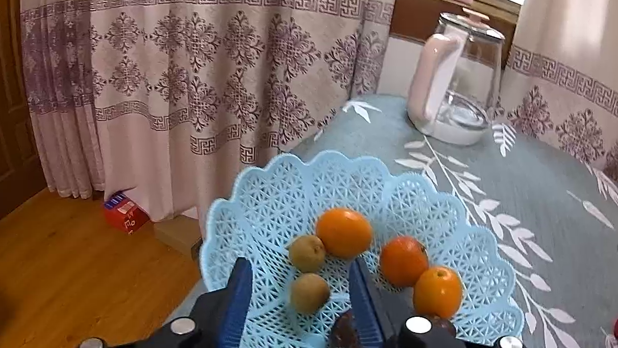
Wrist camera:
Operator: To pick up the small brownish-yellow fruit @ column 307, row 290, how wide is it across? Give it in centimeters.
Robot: 2.5 cm
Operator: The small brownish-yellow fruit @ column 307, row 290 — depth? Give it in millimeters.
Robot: 186 mm
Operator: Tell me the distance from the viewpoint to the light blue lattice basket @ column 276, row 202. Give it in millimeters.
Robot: 238 mm
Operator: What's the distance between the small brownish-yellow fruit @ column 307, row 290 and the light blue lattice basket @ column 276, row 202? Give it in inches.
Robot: 3.0 in
